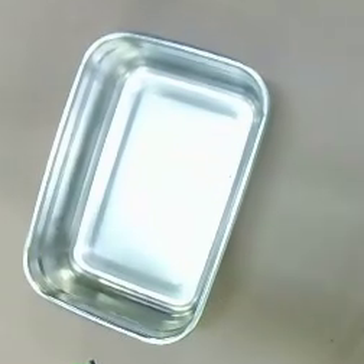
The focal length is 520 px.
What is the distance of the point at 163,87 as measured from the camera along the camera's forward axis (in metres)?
0.37

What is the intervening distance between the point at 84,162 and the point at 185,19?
128 millimetres

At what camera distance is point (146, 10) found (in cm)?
38.1

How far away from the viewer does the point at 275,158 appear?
1.176ft

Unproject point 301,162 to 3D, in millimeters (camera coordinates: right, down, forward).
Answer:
(82, -14, 354)

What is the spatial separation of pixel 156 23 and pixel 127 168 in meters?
0.11

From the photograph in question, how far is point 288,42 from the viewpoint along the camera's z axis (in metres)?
0.36

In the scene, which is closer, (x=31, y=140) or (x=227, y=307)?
(x=227, y=307)

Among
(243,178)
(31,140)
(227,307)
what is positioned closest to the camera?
(243,178)

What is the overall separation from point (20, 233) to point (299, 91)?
238 millimetres

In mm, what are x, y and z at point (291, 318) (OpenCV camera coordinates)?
(77, 96, 353)

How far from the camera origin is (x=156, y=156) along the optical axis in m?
0.38

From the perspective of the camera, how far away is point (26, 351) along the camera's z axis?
15.73 inches

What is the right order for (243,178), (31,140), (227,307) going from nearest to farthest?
(243,178), (227,307), (31,140)

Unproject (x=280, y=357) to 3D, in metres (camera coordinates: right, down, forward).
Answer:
(0.070, 0.125, 0.354)

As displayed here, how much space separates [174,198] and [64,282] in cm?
9.9

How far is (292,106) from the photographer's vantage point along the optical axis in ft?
1.17

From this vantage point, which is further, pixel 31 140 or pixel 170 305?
pixel 31 140

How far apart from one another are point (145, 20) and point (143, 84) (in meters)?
0.05

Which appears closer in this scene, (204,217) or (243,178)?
(243,178)

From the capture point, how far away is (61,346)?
393 millimetres

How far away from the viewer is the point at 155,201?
0.38 meters

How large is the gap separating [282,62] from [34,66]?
0.19 meters
